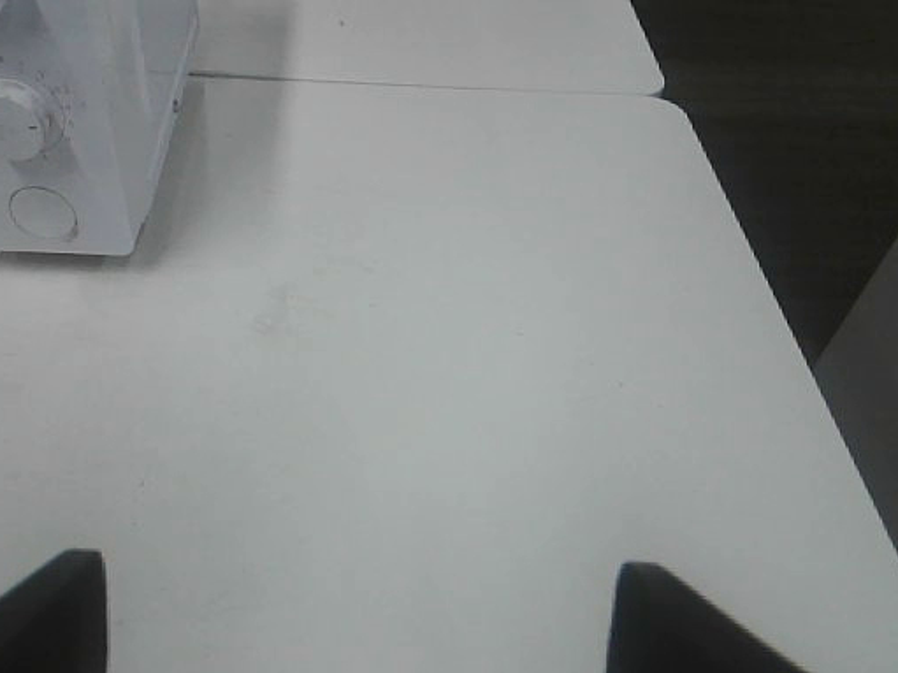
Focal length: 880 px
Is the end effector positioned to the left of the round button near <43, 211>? no
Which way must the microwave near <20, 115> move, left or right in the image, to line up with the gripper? right
